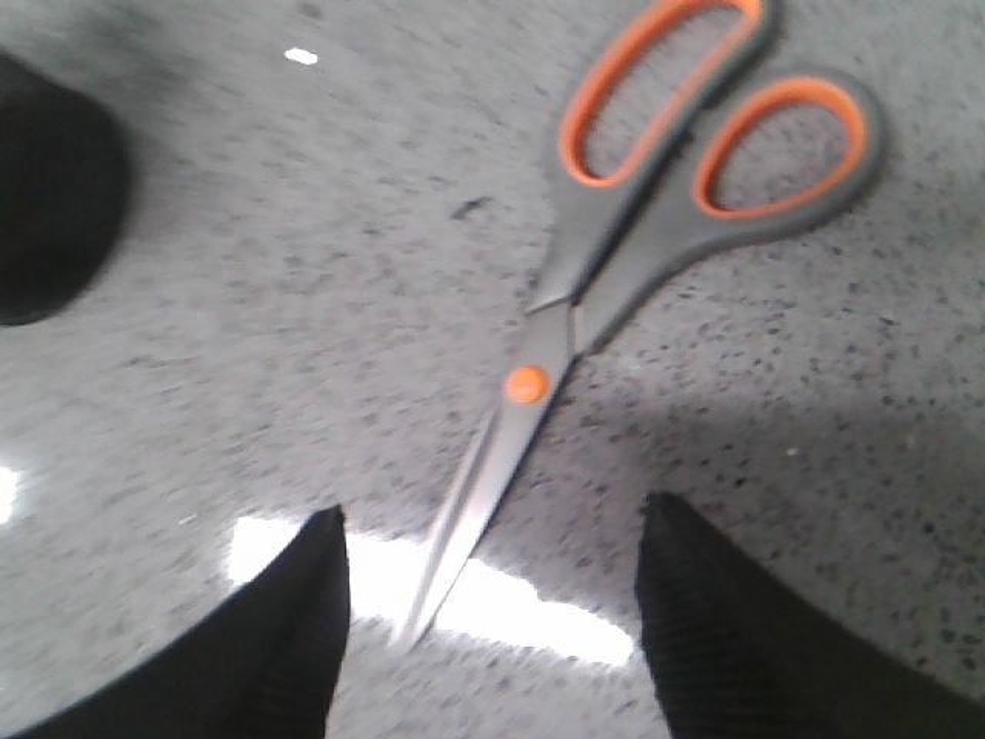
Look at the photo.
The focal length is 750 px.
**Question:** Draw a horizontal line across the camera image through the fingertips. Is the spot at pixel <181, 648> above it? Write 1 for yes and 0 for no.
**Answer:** 0

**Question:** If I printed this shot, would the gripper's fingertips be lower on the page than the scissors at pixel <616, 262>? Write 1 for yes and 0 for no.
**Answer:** 1

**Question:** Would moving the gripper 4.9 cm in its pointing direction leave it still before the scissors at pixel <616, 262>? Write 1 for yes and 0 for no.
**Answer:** 1

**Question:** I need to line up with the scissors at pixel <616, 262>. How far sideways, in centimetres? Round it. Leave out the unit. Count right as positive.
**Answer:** 3

